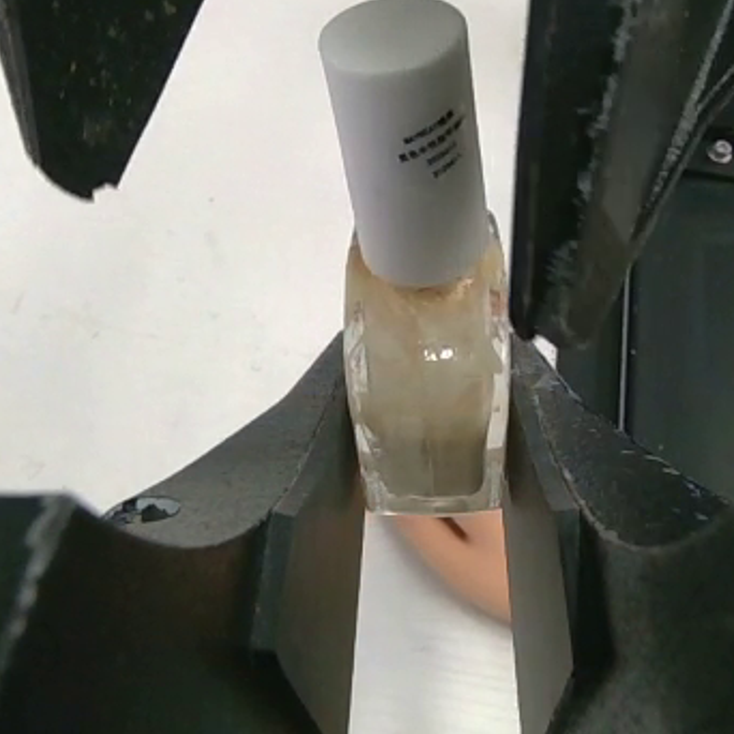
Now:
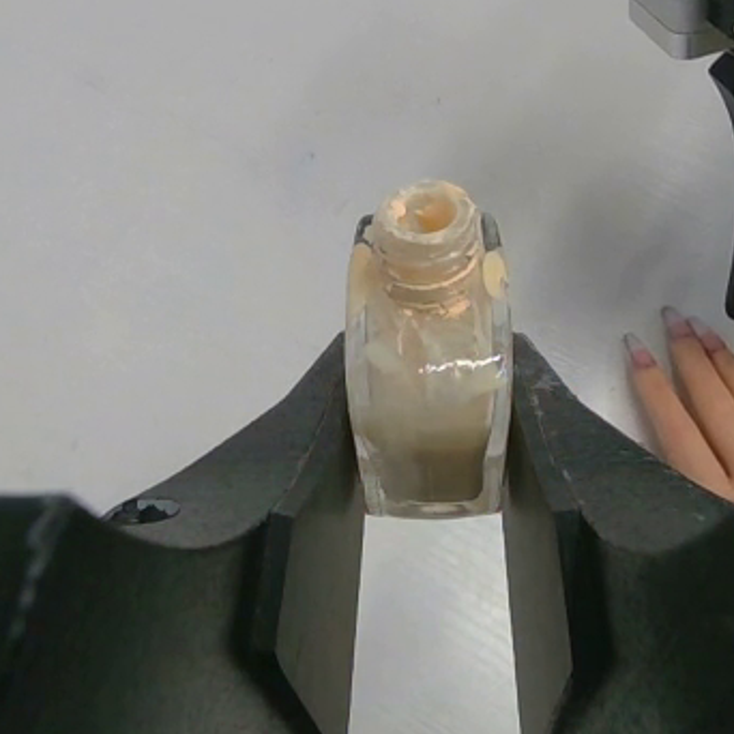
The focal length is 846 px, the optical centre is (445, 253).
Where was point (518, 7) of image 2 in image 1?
hidden
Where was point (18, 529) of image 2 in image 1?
on the gripper
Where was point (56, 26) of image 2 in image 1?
out of view
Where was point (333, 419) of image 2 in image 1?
on the gripper
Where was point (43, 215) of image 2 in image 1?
out of view
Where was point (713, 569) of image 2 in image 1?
on the gripper
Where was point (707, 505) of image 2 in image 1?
on the gripper
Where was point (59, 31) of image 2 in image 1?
out of view
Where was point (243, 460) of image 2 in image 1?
on the gripper
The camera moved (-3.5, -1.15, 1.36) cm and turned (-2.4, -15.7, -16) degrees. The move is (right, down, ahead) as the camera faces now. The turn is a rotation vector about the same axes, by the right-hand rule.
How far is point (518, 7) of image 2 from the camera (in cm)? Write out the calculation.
In image 1: hidden, so can't triangulate
Depth by eye ≈ 50.3 cm
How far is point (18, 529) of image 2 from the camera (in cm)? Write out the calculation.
In image 1: it moves with the camera, so can't triangulate
Depth by eye ≈ 3.4 cm
